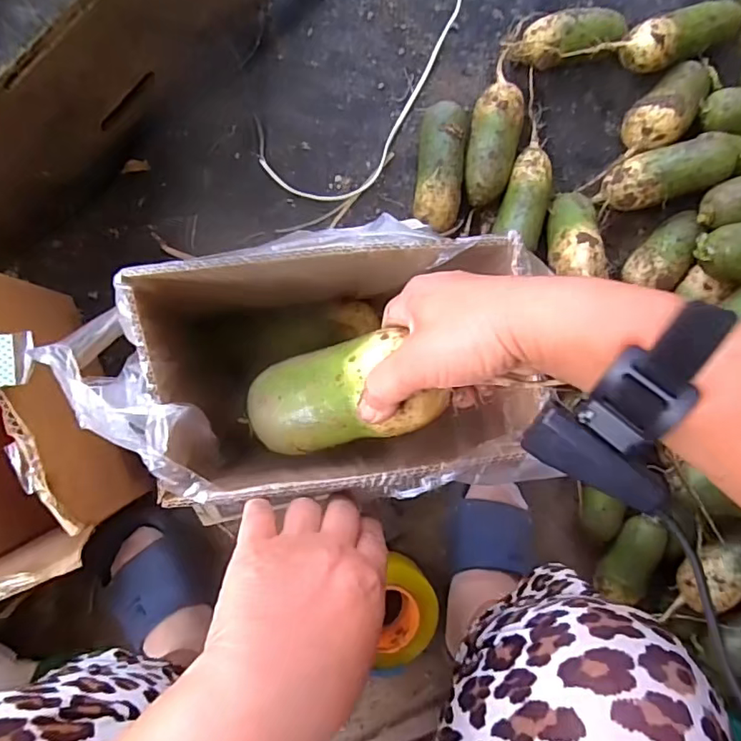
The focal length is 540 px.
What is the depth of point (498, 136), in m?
0.64
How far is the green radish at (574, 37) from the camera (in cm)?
67.3
